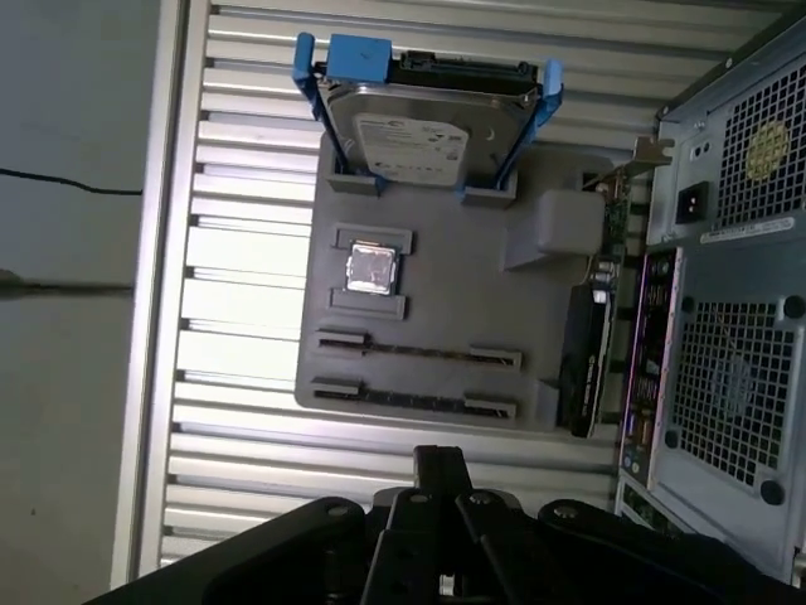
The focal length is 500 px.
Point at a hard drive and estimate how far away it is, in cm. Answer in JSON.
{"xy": [416, 119], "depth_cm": 24.3}
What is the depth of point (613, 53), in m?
0.368
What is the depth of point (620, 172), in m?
0.272
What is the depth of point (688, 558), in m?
0.088
